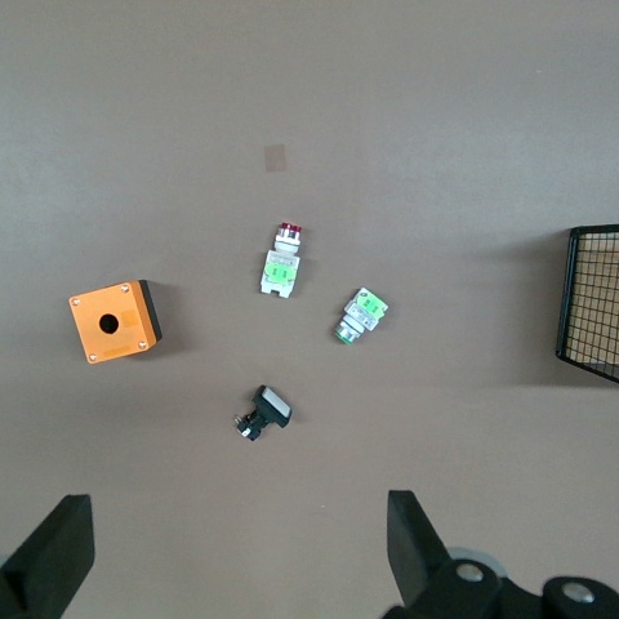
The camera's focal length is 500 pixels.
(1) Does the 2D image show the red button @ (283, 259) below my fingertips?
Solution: no
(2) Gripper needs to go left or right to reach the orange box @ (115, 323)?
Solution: left
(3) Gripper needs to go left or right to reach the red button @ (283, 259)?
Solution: right
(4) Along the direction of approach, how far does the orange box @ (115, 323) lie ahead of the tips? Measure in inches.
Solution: 15.5 in
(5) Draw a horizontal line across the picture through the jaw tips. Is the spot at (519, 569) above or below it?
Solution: below
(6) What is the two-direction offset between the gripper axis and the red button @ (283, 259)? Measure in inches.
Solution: 0.7 in right and 3.5 in up
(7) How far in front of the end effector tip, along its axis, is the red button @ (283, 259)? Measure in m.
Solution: 0.413 m
